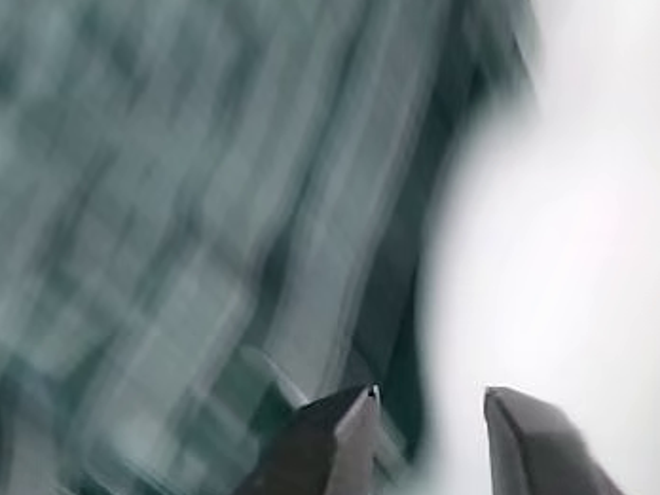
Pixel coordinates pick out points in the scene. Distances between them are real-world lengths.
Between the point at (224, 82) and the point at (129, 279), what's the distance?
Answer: 8.3 cm
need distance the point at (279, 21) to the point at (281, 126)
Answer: 5.2 cm
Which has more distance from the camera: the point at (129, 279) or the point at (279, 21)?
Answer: the point at (279, 21)
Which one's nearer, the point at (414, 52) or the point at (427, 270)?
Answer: the point at (427, 270)
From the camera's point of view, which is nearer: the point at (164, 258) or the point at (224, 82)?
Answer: the point at (164, 258)
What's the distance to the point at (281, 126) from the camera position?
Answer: 21.9 cm
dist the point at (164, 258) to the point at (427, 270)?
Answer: 8.9 cm
